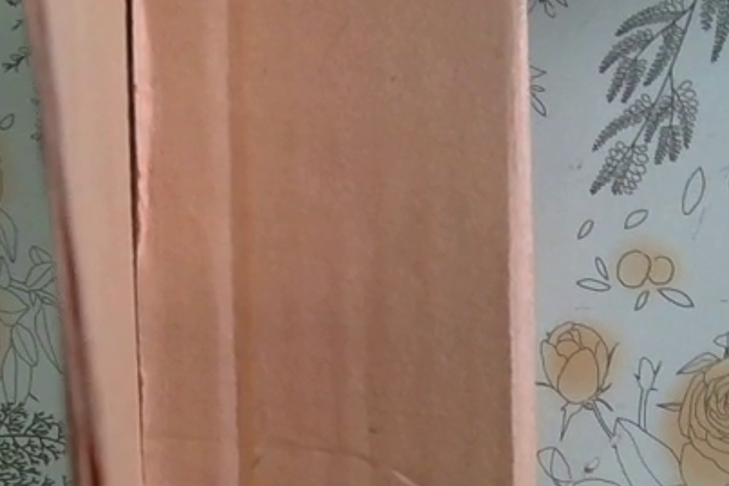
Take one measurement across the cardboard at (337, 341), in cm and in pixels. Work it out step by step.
True size ~ 4.1 cm
Opposite edges: (80, 348), (533, 337)
Size in the image = sqrt((533 - 80)**2 + (348 - 337)**2) = 453 px
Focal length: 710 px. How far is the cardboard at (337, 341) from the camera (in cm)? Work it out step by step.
Depth = focal length * true size / size in the image = 710 * 4.1 / 453 = 6.4 cm
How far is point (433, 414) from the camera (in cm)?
6.6
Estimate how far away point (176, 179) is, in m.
0.065
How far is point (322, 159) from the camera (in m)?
0.065
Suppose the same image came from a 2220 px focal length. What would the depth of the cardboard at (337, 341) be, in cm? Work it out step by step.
Depth = focal length * true size / size in the image = 2220 * 4.1 / 453 = 20.1 cm
